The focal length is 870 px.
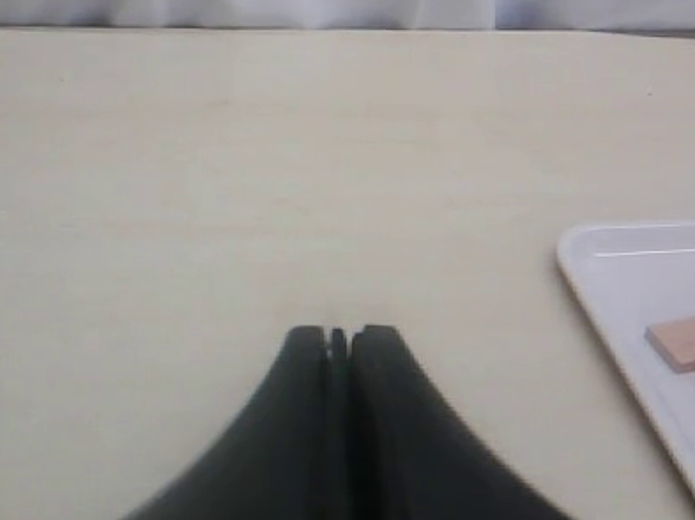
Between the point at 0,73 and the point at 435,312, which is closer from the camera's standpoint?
the point at 435,312

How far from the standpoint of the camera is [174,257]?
436mm

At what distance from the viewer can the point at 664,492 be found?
0.330 metres

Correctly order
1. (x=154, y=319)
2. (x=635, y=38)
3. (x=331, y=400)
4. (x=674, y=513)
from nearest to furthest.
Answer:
1. (x=331, y=400)
2. (x=674, y=513)
3. (x=154, y=319)
4. (x=635, y=38)

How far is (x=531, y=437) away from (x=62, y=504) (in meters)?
0.177

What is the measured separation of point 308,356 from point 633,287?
0.351m

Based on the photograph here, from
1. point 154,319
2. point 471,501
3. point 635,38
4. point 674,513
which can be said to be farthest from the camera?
point 635,38

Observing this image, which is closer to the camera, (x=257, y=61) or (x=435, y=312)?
(x=435, y=312)

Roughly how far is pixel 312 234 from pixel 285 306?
0.060 metres

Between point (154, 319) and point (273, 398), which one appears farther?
point (154, 319)

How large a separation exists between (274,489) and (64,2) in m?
0.641

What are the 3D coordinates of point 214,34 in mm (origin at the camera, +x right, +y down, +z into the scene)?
(-102, -173, 658)

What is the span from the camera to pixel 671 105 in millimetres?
597

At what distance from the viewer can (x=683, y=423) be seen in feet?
1.165

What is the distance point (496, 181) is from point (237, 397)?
22.1cm

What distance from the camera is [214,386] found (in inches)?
14.38

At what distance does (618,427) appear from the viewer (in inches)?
14.01

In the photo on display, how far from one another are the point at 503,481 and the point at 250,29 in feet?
2.040

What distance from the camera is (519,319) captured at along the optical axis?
407mm

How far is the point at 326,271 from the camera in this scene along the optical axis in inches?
16.98

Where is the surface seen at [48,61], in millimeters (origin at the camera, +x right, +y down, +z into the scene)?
(-209, -139, 604)

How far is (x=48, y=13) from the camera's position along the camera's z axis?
0.650 m

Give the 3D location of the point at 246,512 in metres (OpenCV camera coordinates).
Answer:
(-0.008, 0.020, 0.073)
